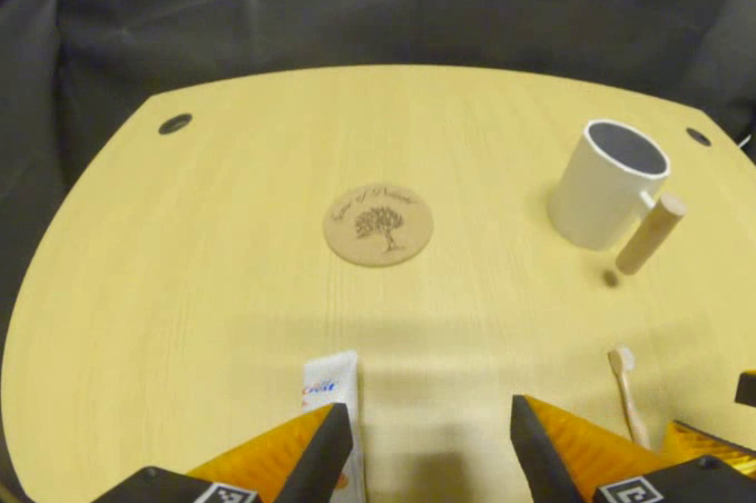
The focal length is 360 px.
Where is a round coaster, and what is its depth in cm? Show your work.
Location: (380, 216)
Edges: (324, 224), (432, 224)
Size in pixels = 432 - 324 = 108 px
True size ≈ 9.9 cm
Distance from the camera = focal length × true size / size in pixels = 360 × 9.9 / 108 = 33.0 cm
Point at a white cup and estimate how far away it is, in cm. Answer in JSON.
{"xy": [618, 168], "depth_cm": 23.9}
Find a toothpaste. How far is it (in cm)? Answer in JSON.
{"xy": [331, 372], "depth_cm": 22.4}
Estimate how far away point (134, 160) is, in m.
0.38
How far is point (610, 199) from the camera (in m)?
0.26
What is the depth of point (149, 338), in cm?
22.5
